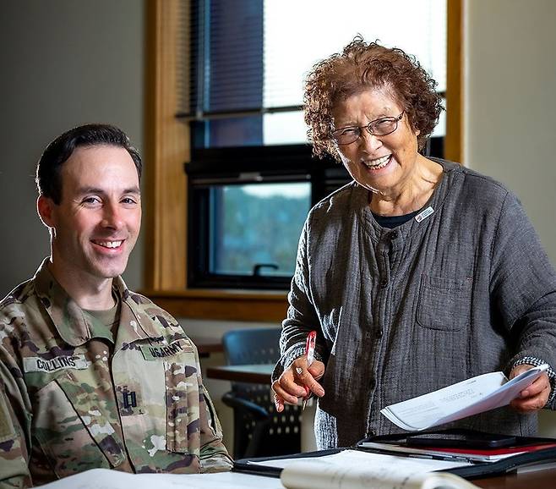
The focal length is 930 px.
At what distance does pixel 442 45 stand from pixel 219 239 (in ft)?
5.01

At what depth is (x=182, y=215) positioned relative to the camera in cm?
476

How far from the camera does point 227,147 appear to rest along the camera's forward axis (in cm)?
468

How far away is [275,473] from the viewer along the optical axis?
137 centimetres

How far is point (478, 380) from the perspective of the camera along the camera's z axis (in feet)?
4.95

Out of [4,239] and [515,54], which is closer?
[515,54]

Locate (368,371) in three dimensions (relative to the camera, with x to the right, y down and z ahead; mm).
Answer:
(191, 268, 1971)

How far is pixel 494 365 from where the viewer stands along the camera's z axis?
191 cm

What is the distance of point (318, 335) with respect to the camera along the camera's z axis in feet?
7.04

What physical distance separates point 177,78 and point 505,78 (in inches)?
73.3

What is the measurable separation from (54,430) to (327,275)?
2.54ft

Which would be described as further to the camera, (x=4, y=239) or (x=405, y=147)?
(x=4, y=239)

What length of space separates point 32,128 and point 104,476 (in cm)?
427

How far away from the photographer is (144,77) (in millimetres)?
4781

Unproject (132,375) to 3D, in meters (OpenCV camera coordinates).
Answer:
(-0.26, 0.24, 1.68)

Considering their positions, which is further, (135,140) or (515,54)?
(135,140)

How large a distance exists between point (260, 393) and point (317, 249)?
6.35 feet

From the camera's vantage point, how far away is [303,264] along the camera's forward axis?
2186 mm

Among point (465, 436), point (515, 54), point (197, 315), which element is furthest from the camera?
point (197, 315)

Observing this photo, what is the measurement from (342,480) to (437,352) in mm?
820

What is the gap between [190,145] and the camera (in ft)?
15.8

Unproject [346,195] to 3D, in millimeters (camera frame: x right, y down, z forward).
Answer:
(161, -115, 2182)

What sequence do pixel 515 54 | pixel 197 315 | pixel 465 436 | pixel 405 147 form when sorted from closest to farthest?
pixel 465 436, pixel 405 147, pixel 515 54, pixel 197 315
